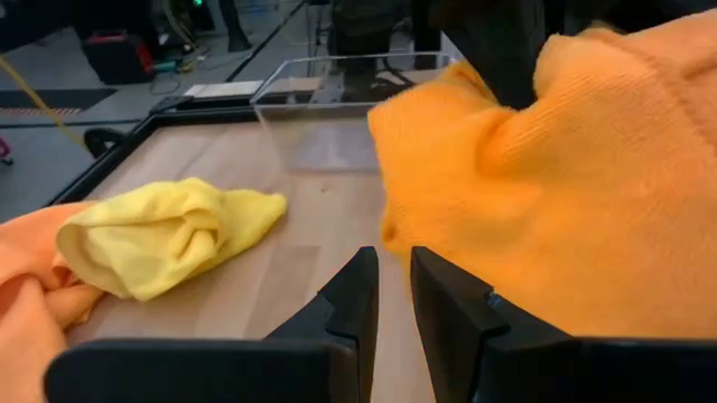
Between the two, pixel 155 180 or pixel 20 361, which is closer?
pixel 20 361

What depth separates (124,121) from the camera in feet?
9.135

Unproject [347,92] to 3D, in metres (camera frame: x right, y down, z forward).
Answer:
(-0.022, -0.177, 0.570)

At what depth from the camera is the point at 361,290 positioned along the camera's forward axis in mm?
75

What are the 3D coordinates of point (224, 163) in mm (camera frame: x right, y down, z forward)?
(-199, -60, 528)

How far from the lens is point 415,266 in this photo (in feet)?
0.342

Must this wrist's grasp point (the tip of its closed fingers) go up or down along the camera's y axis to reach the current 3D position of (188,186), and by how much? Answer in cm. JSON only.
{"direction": "up", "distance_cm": 3.8}

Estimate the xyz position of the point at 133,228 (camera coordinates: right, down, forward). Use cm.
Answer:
(-21.9, 2.3, 34.7)

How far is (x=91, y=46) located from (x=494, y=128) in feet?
13.932

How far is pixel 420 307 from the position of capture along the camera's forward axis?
96 mm

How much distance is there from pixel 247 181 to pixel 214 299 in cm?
18.8

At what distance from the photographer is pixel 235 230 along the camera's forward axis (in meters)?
0.379

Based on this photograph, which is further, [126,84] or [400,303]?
[126,84]

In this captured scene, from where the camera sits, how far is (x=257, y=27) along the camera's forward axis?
171.19 inches

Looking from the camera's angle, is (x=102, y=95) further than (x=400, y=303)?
Yes

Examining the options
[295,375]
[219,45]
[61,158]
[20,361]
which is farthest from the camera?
[219,45]

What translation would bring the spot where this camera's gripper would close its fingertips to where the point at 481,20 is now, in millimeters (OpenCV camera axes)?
(46, -105, 59)

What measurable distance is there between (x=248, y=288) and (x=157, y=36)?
4.022 meters

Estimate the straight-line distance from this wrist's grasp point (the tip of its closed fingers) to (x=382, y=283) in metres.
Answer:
0.234

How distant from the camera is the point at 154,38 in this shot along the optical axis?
11.341ft

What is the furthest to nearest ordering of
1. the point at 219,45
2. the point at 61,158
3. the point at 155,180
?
the point at 219,45
the point at 61,158
the point at 155,180

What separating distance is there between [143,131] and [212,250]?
1.255 feet

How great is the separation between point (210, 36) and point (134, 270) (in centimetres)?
474.8

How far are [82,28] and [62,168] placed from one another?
191.1 centimetres

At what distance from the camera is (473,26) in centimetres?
17.3

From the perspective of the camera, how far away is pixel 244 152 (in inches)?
21.53

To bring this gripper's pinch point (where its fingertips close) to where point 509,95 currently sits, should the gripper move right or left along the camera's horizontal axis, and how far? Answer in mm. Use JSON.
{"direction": "right", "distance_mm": 54}
